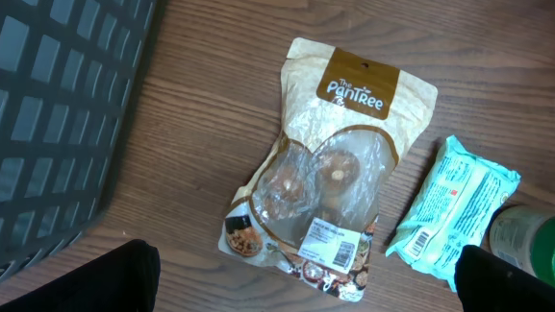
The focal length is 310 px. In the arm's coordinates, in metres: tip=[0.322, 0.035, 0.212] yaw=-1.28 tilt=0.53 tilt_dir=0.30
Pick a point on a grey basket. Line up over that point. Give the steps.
Grey basket: pixel (75, 28)
Going straight down, the gripper lands at: (303, 202)
Offset right in the image: about -0.143 m
Offset up in the image: about 0.114 m
Image right, in the arm's axes = (cos(yaw), sin(yaw)) = (cos(-1.28), sin(-1.28)) = (0.287, -0.958)
Image up, in the arm's axes = (-sin(yaw), cos(yaw)) = (0.958, 0.287)
Move = offset right * image right + offset up * image up = -0.143 * (0.287, -0.958) + 0.114 * (0.958, 0.287) = (0.068, 0.170) m
New position = tip + move = (0.322, 0.035) + (0.068, 0.170) = (0.390, 0.205) m
Distance to move = sqrt(0.068^2 + 0.170^2) = 0.183 m
Lined up before the move (within 0.02 m)? 0.183 >= 0.02, so no
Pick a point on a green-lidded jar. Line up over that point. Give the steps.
Green-lidded jar: pixel (551, 243)
Going straight down, the gripper lands at: (303, 202)
Offset right in the image: about 0.184 m
Offset up in the image: about -0.024 m
Image right, in the arm's axes = (cos(yaw), sin(yaw)) = (cos(-1.28), sin(-1.28)) = (0.287, -0.958)
Image up, in the arm's axes = (-sin(yaw), cos(yaw)) = (0.958, 0.287)
Move = offset right * image right + offset up * image up = 0.184 * (0.287, -0.958) + (-0.024) * (0.958, 0.287) = (0.030, -0.183) m
New position = tip + move = (0.322, 0.035) + (0.030, -0.183) = (0.352, -0.148) m
Distance to move = sqrt(0.030^2 + (-0.183)^2) = 0.185 m
Lined up before the move (within 0.02 m)? 0.185 >= 0.02, so no
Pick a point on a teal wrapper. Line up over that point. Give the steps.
Teal wrapper: pixel (470, 184)
Going straight down, the gripper lands at: (303, 202)
Offset right in the image: about 0.151 m
Offset up in the image: about 0.017 m
Image right, in the arm's axes = (cos(yaw), sin(yaw)) = (cos(-1.28), sin(-1.28)) = (0.287, -0.958)
Image up, in the arm's axes = (-sin(yaw), cos(yaw)) = (0.958, 0.287)
Move = offset right * image right + offset up * image up = 0.151 * (0.287, -0.958) + 0.017 * (0.958, 0.287) = (0.060, -0.140) m
New position = tip + move = (0.322, 0.035) + (0.060, -0.140) = (0.382, -0.105) m
Distance to move = sqrt(0.060^2 + (-0.140)^2) = 0.152 m
Lined up before the move (within 0.02 m)? 0.152 >= 0.02, so no
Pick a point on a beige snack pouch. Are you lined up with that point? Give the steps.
Beige snack pouch: pixel (357, 105)
Going straight down, the gripper lands at: (303, 202)
Offset right in the image: about 0.047 m
Offset up in the image: about 0.088 m
Image right, in the arm's axes = (cos(yaw), sin(yaw)) = (cos(-1.28), sin(-1.28)) = (0.287, -0.958)
Image up, in the arm's axes = (-sin(yaw), cos(yaw)) = (0.958, 0.287)
Move = offset right * image right + offset up * image up = 0.047 * (0.287, -0.958) + 0.088 * (0.958, 0.287) = (0.098, -0.020) m
New position = tip + move = (0.322, 0.035) + (0.098, -0.020) = (0.420, 0.015) m
Distance to move = sqrt(0.098^2 + (-0.020)^2) = 0.100 m
Lined up (within 0.02 m)? 0.100 >= 0.02, so no
